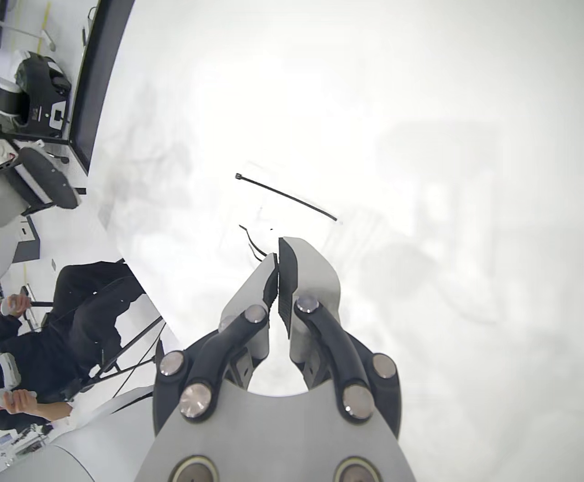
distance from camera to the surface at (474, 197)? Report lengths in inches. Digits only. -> 5.7
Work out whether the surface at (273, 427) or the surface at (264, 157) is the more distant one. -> surface at (264, 157)
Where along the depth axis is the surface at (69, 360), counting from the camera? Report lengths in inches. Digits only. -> 36.0
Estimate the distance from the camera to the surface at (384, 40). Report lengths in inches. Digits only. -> 6.1
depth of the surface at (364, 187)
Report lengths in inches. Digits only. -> 7.1
